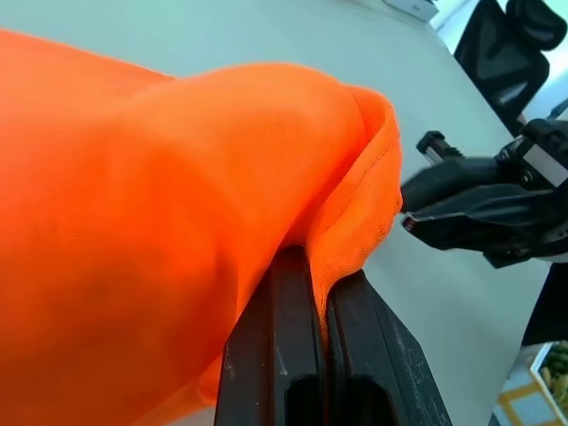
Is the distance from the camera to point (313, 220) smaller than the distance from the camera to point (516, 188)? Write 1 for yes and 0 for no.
1
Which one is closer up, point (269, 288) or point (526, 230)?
Point (269, 288).
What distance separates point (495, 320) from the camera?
0.306m.
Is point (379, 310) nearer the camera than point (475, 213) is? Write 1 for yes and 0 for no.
1
